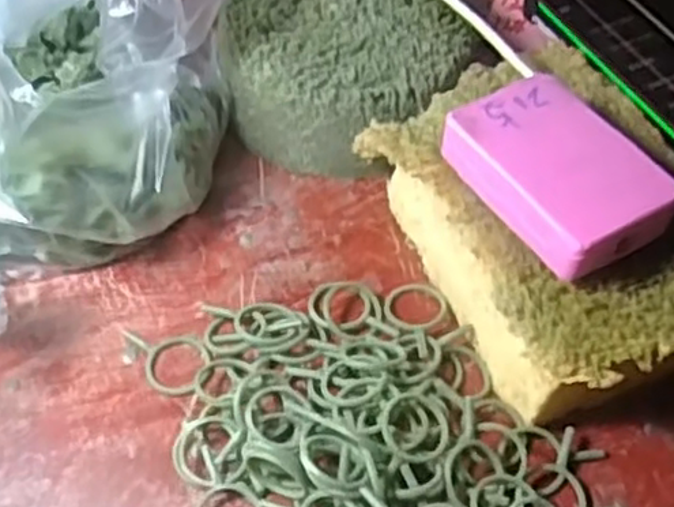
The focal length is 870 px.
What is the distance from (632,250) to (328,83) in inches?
5.01

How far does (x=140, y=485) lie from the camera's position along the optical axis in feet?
0.903

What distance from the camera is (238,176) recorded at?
35.3 centimetres

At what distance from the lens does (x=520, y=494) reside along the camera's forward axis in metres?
0.269

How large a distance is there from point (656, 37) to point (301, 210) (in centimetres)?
18.1

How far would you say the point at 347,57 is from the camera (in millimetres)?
334

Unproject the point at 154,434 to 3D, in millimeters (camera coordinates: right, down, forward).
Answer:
(-60, 59, 285)

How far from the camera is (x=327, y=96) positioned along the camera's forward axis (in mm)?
327

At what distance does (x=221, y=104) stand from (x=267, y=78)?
0.028m

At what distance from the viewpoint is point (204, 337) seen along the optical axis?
0.305m

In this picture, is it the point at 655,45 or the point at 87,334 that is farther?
the point at 655,45

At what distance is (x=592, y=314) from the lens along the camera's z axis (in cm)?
27.0

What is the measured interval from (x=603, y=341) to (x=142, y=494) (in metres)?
0.151

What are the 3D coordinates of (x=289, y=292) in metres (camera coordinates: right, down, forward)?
(-0.018, 0.014, 0.319)

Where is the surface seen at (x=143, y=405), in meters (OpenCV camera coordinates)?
(-0.065, 0.051, 0.291)

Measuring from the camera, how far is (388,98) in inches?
12.94

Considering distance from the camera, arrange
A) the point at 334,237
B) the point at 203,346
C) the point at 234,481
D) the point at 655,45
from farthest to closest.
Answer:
the point at 655,45 > the point at 334,237 > the point at 203,346 > the point at 234,481

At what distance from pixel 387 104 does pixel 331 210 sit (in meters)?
0.047

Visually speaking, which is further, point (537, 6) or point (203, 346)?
point (537, 6)

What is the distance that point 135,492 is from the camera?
27.4 centimetres

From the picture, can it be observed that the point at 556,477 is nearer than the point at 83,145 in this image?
Yes

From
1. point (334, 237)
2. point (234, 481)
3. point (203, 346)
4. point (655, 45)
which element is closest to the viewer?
point (234, 481)
